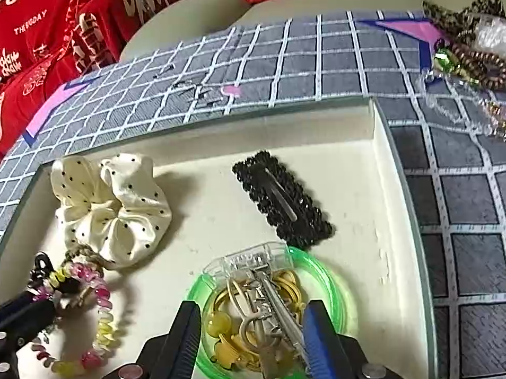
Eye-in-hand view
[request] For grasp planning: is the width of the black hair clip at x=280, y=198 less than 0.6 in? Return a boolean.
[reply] false
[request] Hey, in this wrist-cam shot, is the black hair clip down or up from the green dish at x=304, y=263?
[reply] up
